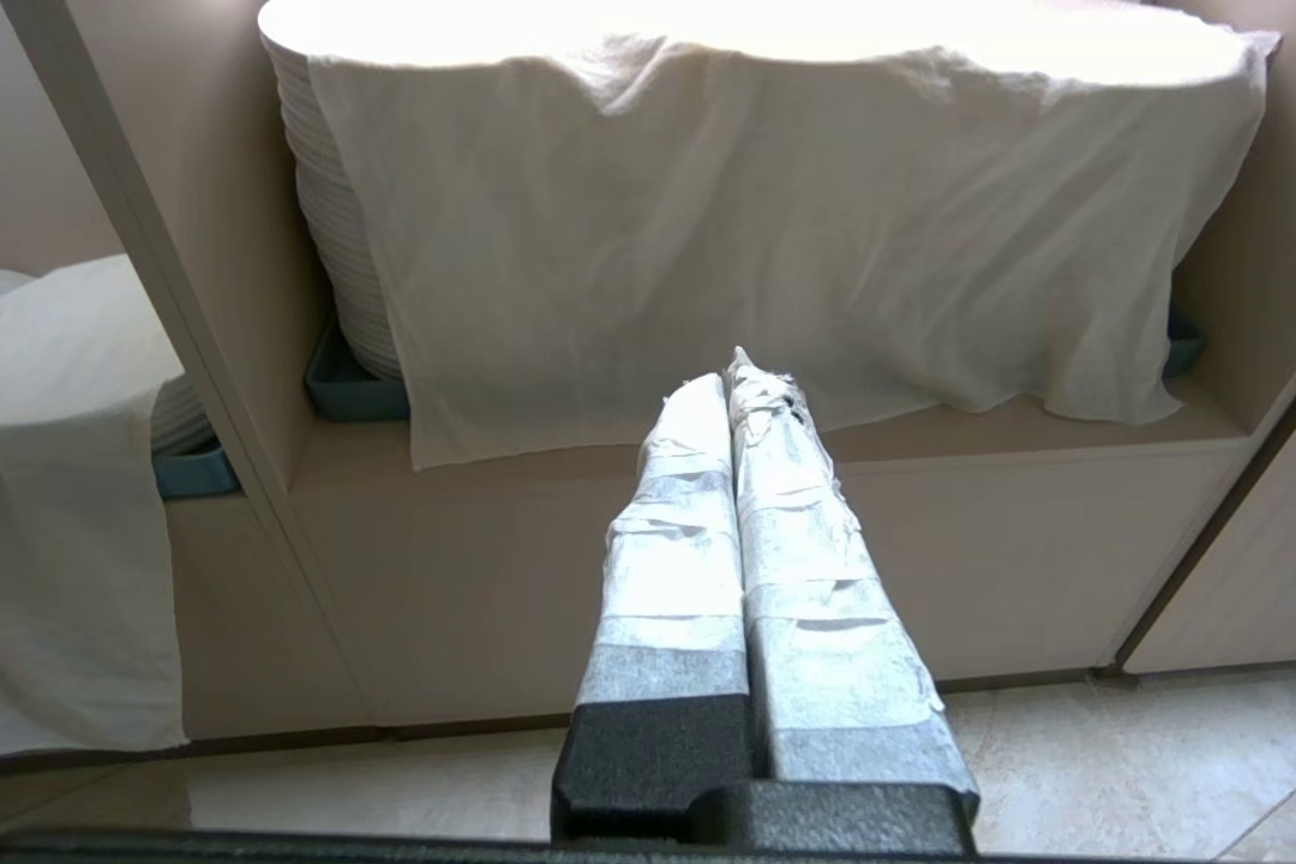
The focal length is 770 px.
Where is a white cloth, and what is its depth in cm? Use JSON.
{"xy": [34, 613], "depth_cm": 62.5}
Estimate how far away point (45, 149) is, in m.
0.768
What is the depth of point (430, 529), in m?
0.647
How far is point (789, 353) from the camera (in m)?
0.651
